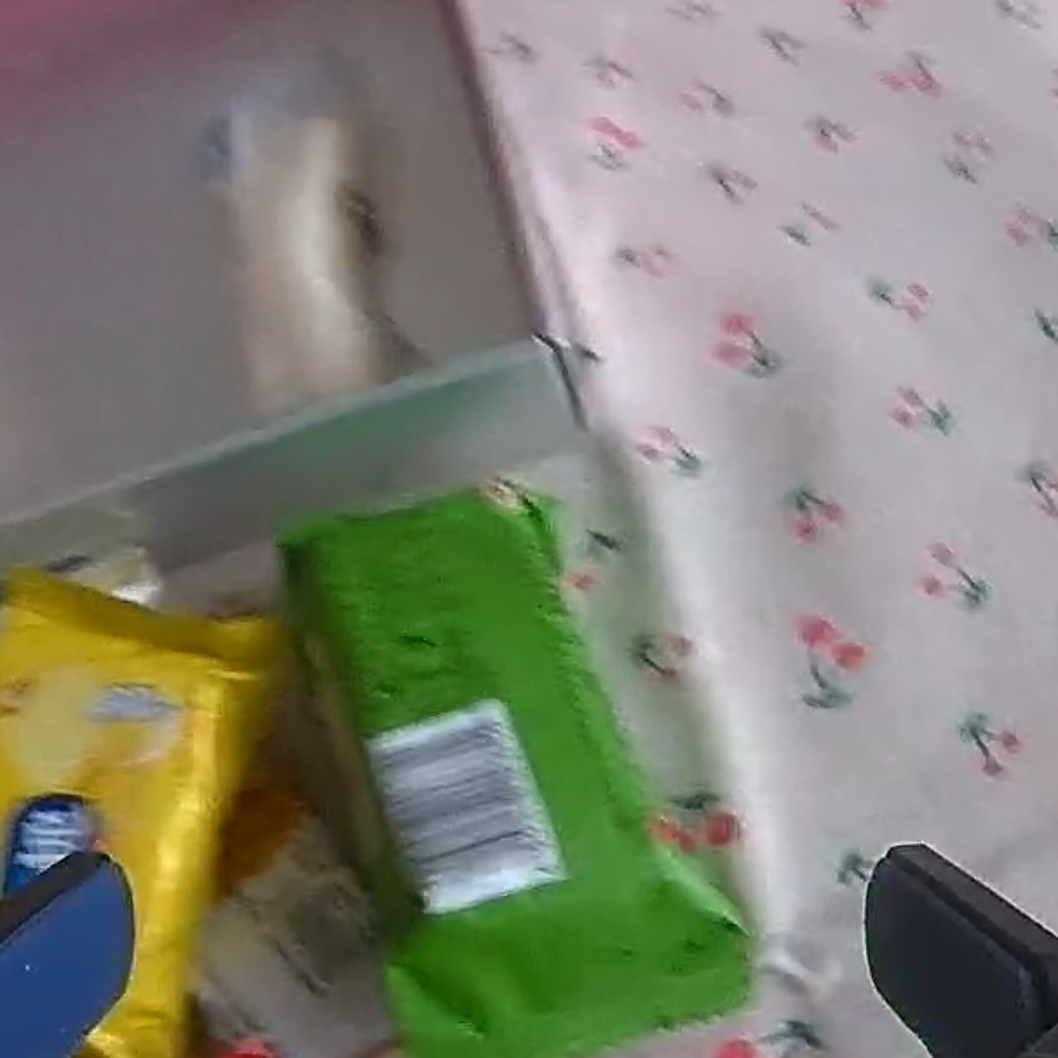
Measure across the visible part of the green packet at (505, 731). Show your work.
Physical size ≈ 9.9 cm
Endpoints: (444, 497), (590, 1053)
Size in the image = √((590 - 444)² + (1053 - 497)²) = 575 px
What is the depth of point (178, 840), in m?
0.223
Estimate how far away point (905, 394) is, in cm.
26.8
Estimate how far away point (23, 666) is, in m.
0.240
